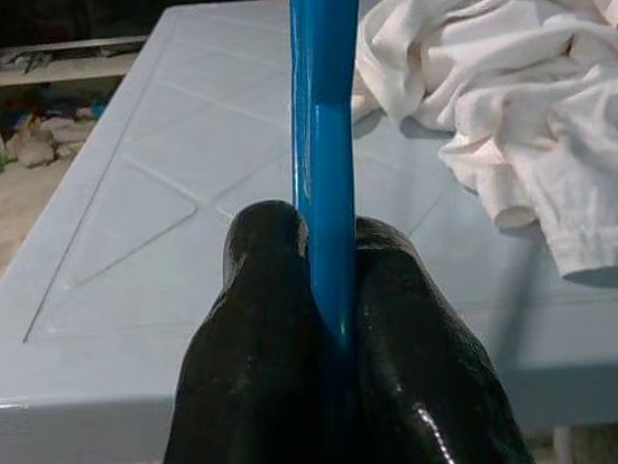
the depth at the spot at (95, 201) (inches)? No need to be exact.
12 inches
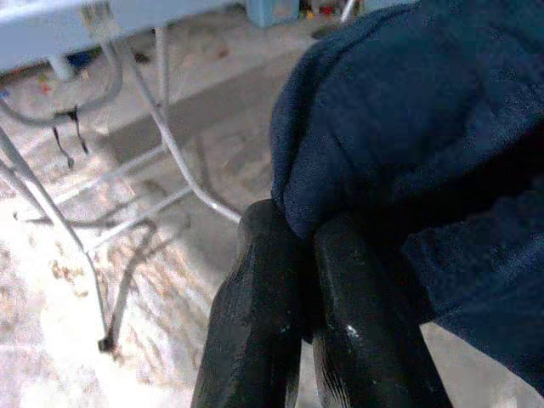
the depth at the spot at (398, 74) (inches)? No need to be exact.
3 inches
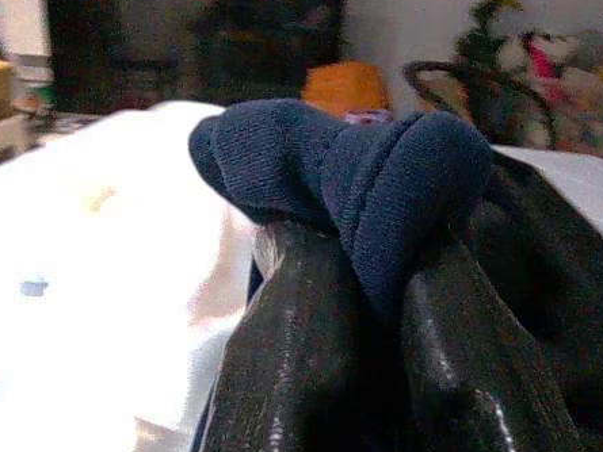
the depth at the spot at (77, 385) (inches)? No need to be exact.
9 inches
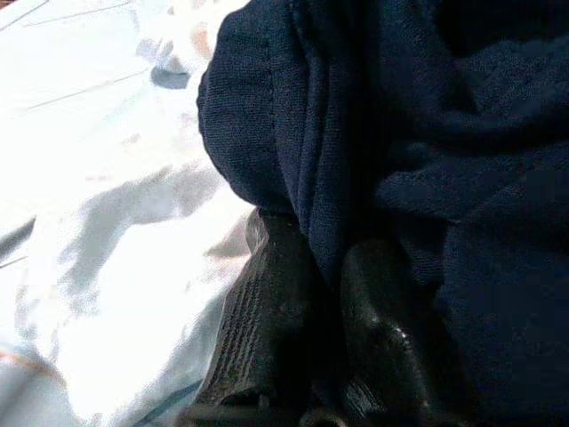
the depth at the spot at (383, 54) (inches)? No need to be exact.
3 inches
